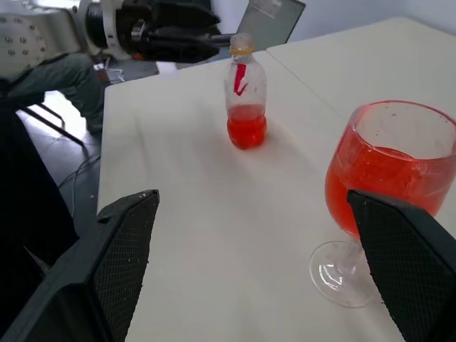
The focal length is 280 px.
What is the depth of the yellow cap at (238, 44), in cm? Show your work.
True span ≈ 2.8 cm
Edges: (231, 44), (253, 44)
Apparent span = 253 - 231 = 22 px
Distance = focal length * true span / apparent span = 280 * 2.8 / 22 = 35.6 cm
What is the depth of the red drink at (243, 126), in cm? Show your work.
True span ≈ 5.7 cm
Edges: (227, 127), (266, 125)
Apparent span = sqrt((266 - 227)^2 + (127 - 125)^2) = 39 px
Distance = focal length * true span / apparent span = 280 * 5.7 / 39 = 40.9 cm
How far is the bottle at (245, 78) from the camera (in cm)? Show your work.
True span ≈ 15.8 cm
Edges: (245, 33), (245, 148)
Apparent span = 148 - 33 = 115 px
Distance = focal length * true span / apparent span = 280 * 15.8 / 115 = 38.5 cm
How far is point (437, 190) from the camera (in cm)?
16.7
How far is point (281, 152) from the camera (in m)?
0.421
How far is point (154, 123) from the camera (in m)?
0.505
